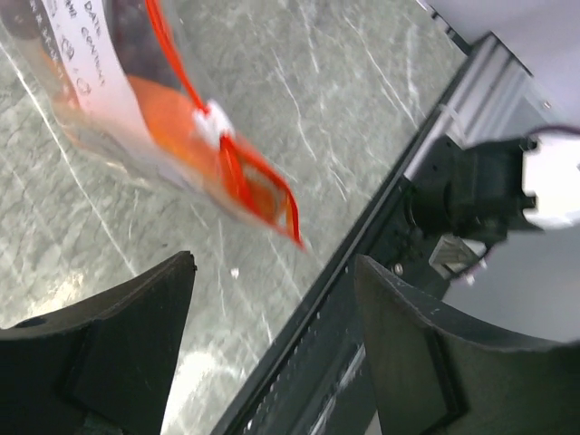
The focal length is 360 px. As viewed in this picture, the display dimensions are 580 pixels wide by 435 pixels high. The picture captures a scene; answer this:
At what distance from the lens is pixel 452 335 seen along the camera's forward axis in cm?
6.5

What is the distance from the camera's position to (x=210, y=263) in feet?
1.12

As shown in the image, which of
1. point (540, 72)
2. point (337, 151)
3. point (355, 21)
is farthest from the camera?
point (540, 72)

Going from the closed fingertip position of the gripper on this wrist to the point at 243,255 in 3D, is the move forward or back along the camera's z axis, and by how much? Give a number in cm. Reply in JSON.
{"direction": "forward", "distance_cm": 20.4}

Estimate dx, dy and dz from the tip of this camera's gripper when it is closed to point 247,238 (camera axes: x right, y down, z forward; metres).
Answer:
(-0.035, 0.001, 0.208)

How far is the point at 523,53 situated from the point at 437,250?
0.33 meters

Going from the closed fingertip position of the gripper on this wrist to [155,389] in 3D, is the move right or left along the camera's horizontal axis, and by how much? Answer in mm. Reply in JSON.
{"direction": "left", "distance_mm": 35}

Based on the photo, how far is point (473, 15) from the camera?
1.618ft

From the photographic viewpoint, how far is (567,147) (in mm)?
257

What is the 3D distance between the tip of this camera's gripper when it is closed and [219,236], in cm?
20.8

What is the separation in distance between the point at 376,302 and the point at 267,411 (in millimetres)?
283

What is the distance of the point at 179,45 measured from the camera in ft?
1.17

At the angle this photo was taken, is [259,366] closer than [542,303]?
Yes

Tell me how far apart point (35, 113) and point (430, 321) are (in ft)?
1.18

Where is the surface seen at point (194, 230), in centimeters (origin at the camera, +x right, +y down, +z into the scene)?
(-9.1, 1.0, 34.1)

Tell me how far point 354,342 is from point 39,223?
12.61 inches

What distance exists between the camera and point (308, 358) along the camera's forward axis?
361 mm

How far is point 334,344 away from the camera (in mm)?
371

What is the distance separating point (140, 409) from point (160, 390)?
0.61 inches

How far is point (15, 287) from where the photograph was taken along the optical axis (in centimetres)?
28.9

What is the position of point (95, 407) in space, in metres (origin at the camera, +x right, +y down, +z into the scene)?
(-0.042, 0.040, 0.076)

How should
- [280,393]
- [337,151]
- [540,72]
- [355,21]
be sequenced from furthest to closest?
[540,72] → [355,21] → [337,151] → [280,393]

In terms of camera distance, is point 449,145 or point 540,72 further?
point 540,72

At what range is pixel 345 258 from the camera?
1.279ft

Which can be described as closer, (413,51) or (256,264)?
(256,264)

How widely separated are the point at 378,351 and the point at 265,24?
0.38 metres

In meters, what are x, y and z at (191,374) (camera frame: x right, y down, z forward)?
(-0.090, 0.143, 0.325)
